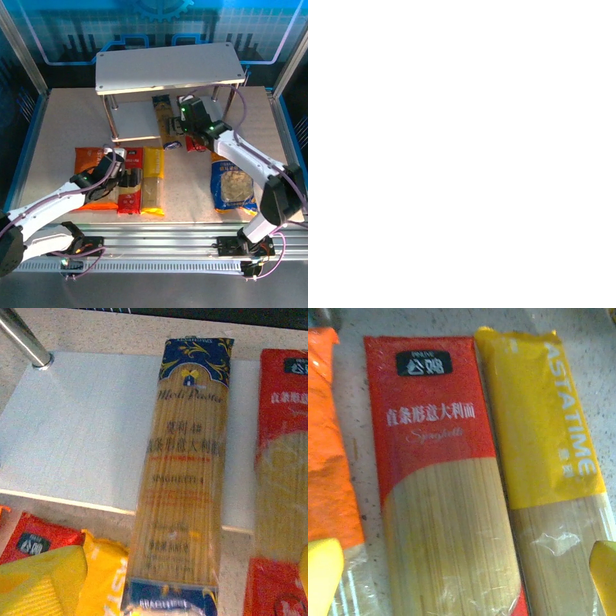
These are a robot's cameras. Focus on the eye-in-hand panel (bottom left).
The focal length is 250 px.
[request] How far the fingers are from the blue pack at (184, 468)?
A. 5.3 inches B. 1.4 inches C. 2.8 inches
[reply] A
